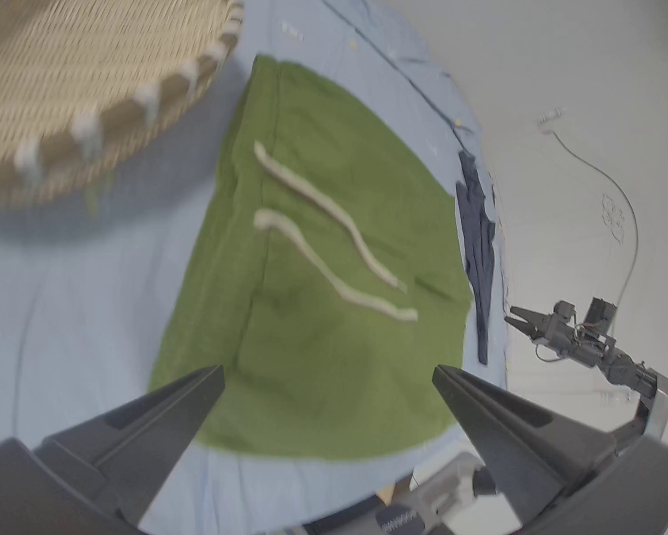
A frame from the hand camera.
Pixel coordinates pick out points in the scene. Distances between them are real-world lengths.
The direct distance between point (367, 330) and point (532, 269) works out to 1009 mm.
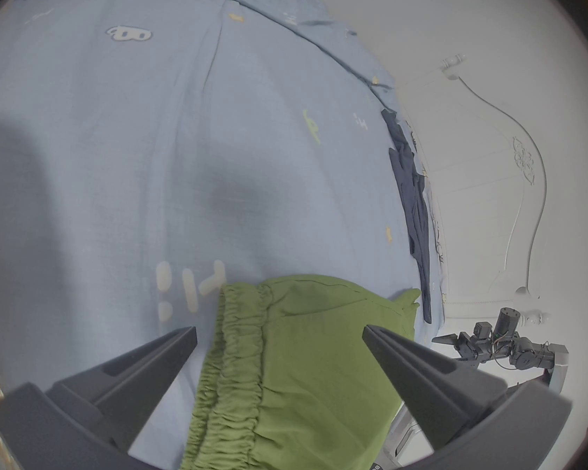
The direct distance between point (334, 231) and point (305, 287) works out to 83 mm.
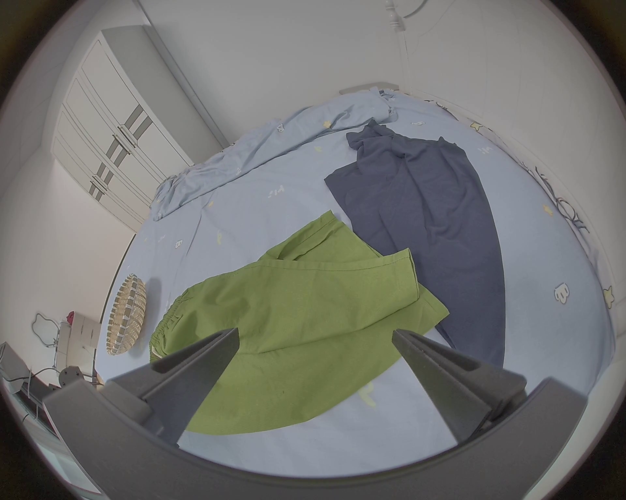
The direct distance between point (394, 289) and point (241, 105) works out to 1732 mm.
